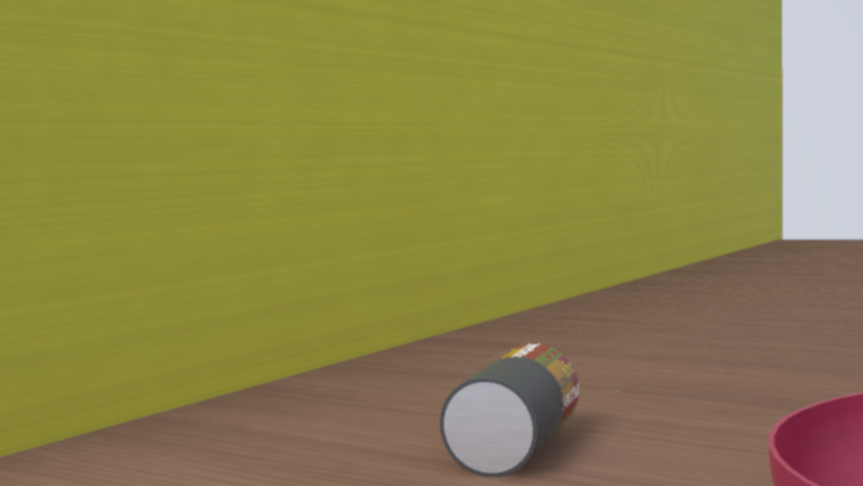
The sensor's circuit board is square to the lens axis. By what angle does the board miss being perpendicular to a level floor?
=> Approximately 4 degrees
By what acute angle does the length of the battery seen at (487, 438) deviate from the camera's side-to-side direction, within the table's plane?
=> Approximately 70 degrees
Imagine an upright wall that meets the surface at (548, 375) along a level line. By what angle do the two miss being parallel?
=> Approximately 41 degrees
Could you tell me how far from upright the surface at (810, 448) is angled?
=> Approximately 15 degrees
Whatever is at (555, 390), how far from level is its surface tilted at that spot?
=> Approximately 69 degrees
